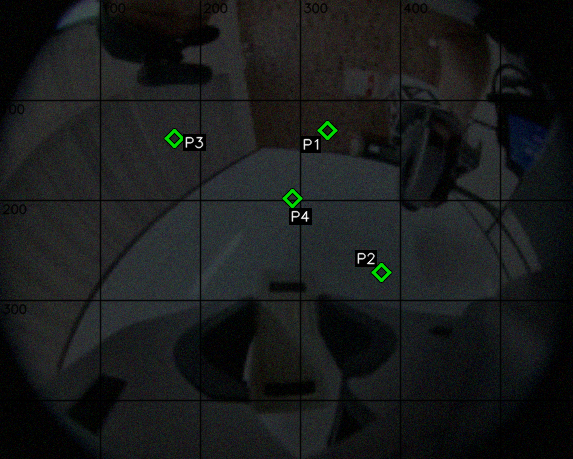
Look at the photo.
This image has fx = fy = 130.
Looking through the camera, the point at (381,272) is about 15.4 cm away.
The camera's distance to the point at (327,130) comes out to 152.6 cm.
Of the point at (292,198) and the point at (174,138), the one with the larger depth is the point at (174,138).
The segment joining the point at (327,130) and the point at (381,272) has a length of 195.4 cm.
